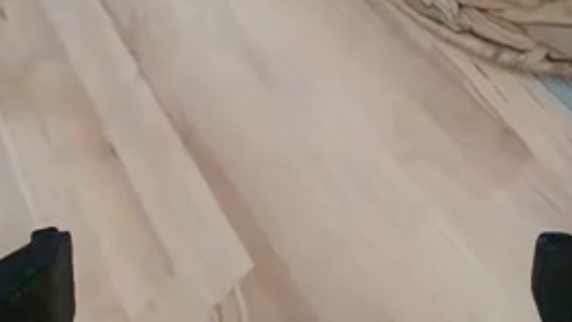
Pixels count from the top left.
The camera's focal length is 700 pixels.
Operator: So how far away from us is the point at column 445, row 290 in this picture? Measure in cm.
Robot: 30.4 cm
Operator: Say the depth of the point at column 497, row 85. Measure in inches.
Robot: 12.2 in
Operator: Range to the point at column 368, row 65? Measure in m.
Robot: 0.353 m
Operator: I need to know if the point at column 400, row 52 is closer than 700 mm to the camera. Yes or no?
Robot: yes
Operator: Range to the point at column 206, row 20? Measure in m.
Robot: 0.433 m
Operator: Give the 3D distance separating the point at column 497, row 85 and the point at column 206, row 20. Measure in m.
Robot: 0.196 m
